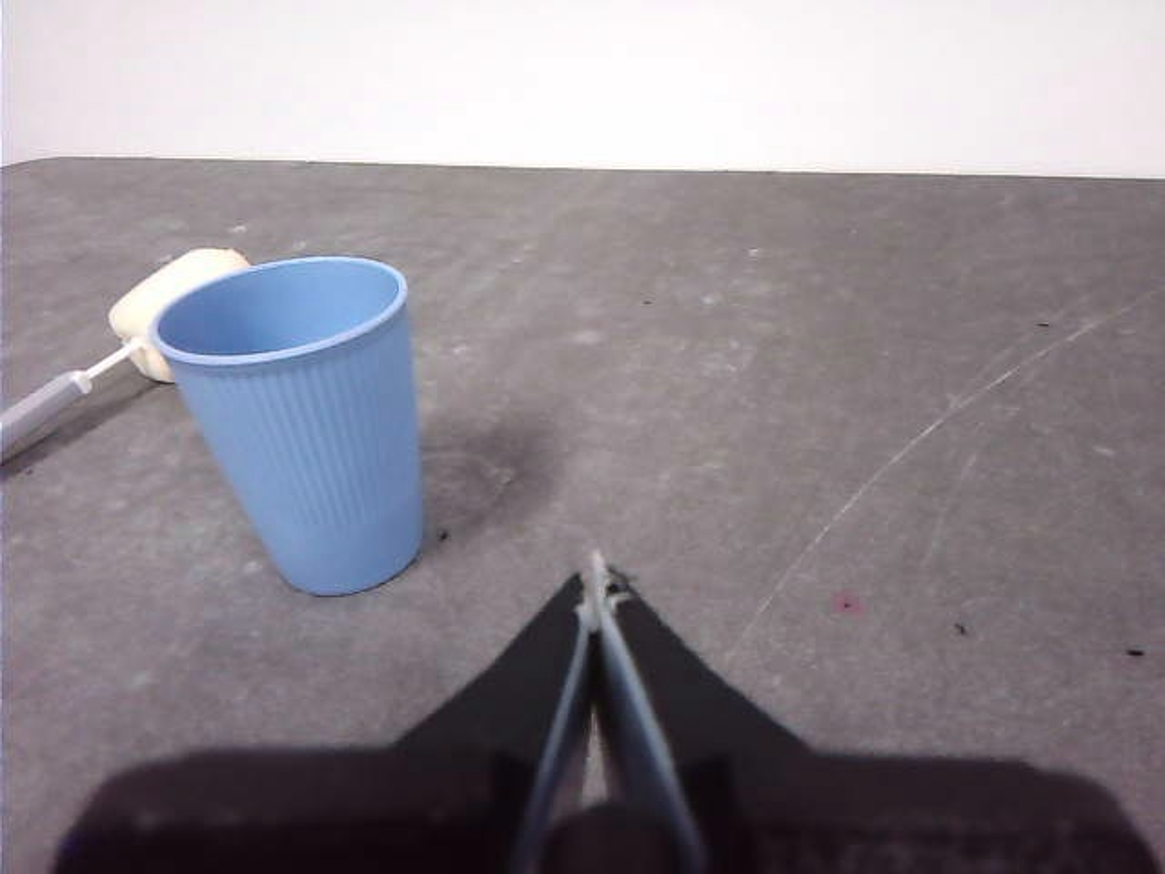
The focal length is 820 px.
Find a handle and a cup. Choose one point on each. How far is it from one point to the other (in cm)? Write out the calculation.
Handle: pixel (59, 392), depth ≈ 41.8 cm
Cup: pixel (288, 355), depth ≈ 24.6 cm
Offset in the image plane ≈ 18.0 cm
Depth offset = 41.8 - 24.6 = 17.2 cm
Total distance = √(offset in the image plane² + depth offset²) = √(18.0² + 17.2²) = 24.9 cm
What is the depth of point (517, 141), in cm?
76.4
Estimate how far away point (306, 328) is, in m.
0.32
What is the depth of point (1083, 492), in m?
0.33
